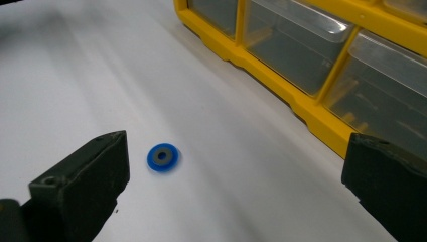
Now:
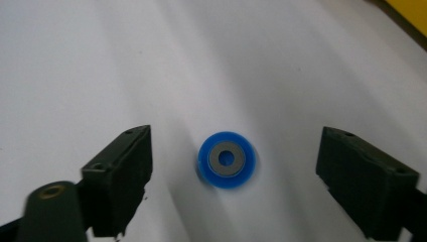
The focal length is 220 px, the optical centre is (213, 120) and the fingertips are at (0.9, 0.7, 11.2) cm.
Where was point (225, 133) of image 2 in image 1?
[161, 144]
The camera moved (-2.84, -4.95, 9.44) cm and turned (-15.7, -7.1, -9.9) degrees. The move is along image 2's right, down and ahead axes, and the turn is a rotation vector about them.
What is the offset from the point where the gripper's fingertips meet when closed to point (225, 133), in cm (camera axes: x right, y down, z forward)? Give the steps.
In image 1: (161, 144)
Lens distortion: small
Corrected for the turn = (161, 144) rotated by (15.7, 7.1, 9.9) degrees = (191, 77)
Parallax in y = 77 - 133 = -56 px
Pixels from centre = 77 - 120 = -43 px
Depth = (focal length × move down - pixels from centre × move ahead) / parallax = (220 × (-4.95) - (-43) × 9.44) / (-56) = (-1089 - (-405.92)) / (-56) = -683.08 / (-56) = 12.2 cm
Right of the camera = (x - centre x) × depth / focal length = (225 - 213) × 12.2 / 220 = 0.7 cm
Down from the camera = (y - centre y) × depth / focal length = (133 - 120) × 12.2 / 220 = 0.7 cm
Offset = (right, down, depth) - fingertips = (0.7, 0.7, 12.2) - (0.9, 0.7, 11.2) = (-0.2, 0.0, 1.0) cm
Between the fingers? maybe
